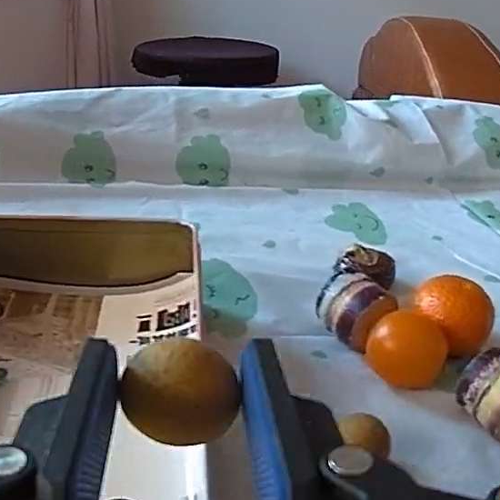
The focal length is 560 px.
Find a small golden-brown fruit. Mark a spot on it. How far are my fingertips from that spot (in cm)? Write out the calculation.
Where the fingertips would meet: pixel (177, 360), depth ≈ 13.1 cm
Small golden-brown fruit: pixel (175, 391), depth ≈ 11.2 cm
Ahead = object depth - fingertip depth = 11.2 - 13.1 = -1.9 cm
Right of the fingertips ≈ 0.0 cm
Down from the fingertips ≈ 0.2 cm
Straight-line distance = √(ahead² + right² + down²) = √((-1.9)² + 0.0² + 0.2²) = 1.9 cm
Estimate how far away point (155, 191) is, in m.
0.428
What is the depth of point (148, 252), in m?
0.295
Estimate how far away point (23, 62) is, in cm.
203.9
